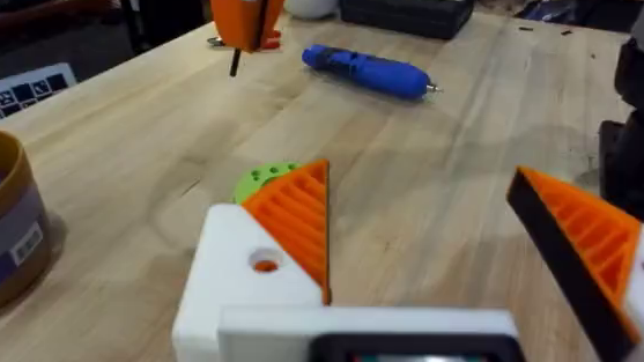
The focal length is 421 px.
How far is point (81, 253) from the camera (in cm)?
37.5
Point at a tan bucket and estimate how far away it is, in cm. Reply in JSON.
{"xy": [3, 248], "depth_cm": 30.4}
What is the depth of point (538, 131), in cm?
52.6
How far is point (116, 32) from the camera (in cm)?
347.5
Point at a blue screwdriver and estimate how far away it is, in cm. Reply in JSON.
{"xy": [367, 68], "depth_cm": 59.9}
